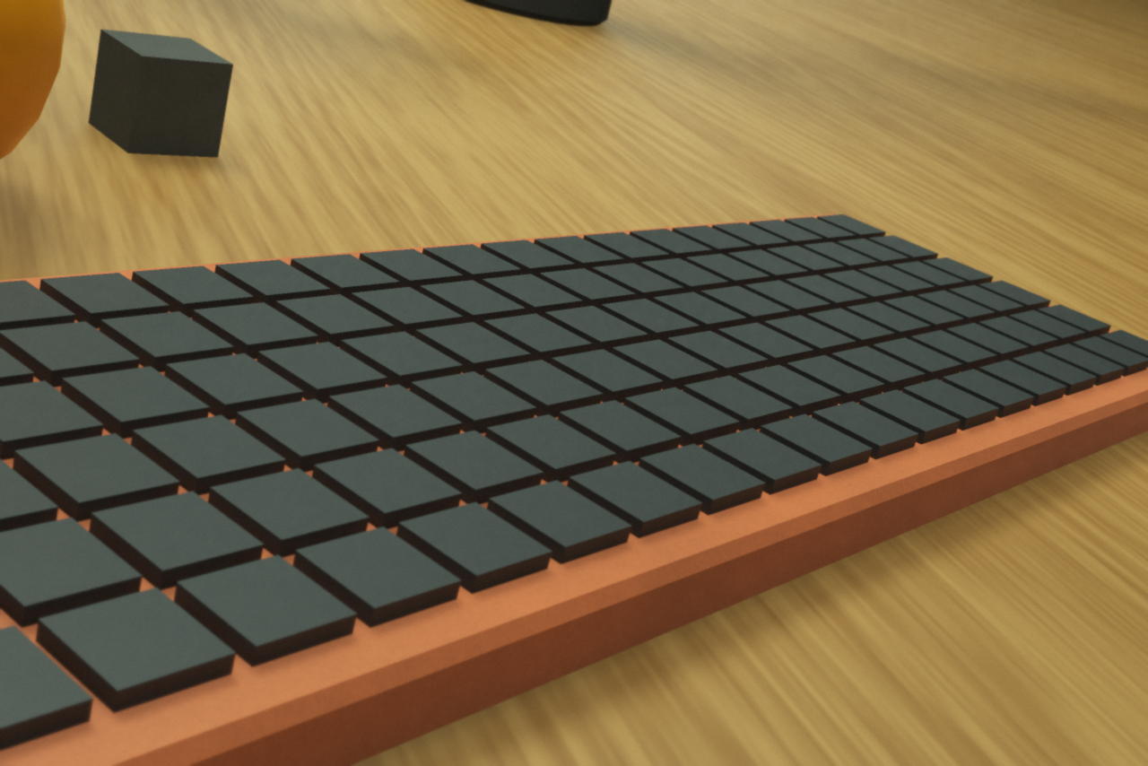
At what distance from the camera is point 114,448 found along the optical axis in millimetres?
218

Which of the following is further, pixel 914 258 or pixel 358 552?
pixel 914 258

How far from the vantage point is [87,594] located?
0.602 feet

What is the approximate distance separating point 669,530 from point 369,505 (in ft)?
0.167

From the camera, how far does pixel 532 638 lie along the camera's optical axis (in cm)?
20.9

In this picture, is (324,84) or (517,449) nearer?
(517,449)

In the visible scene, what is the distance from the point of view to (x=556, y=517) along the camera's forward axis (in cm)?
23.2

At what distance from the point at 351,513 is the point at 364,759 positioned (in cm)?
4.0

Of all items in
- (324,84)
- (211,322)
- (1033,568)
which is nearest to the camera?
(211,322)

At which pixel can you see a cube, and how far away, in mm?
(160, 94), 413 mm

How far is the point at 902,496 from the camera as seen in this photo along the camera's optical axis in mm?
290

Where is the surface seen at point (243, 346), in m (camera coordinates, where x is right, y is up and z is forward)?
(-0.058, 0.006, 0.267)

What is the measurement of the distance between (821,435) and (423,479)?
93 millimetres

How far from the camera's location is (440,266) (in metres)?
0.333

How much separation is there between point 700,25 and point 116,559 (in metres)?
0.859

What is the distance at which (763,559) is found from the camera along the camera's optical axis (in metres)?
0.255

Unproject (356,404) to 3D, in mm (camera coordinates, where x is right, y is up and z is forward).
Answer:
(-36, -4, 253)

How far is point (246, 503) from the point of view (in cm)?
21.3
